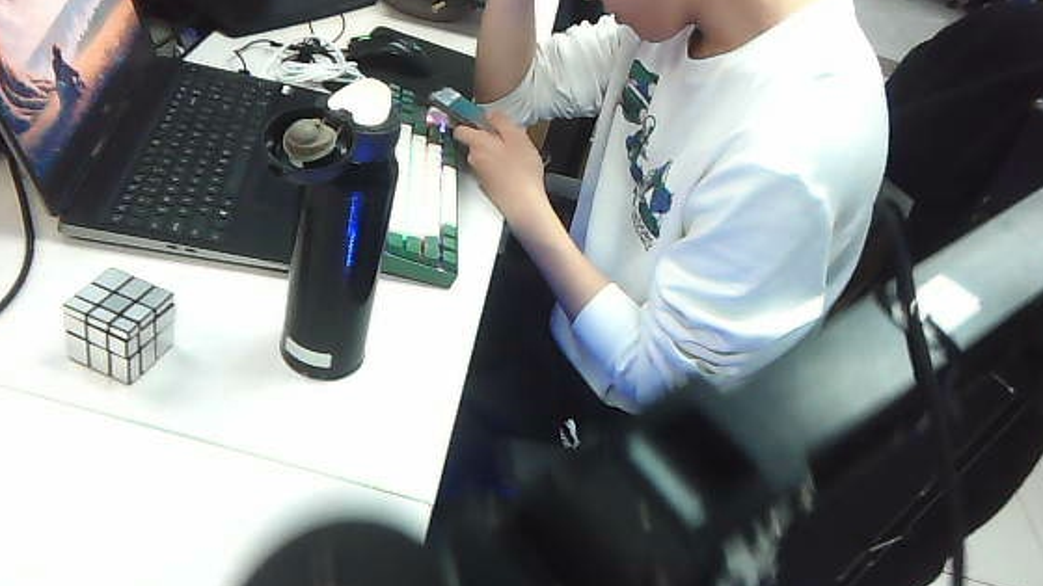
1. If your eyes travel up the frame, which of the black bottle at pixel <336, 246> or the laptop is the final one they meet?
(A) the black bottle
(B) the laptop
B
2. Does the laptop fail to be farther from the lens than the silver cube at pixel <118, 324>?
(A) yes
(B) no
B
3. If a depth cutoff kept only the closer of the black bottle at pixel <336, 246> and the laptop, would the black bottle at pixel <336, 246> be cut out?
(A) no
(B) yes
A
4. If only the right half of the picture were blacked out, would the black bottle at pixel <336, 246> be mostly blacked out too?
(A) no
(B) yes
A
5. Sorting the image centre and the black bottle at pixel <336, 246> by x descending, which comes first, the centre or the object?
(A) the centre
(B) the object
A
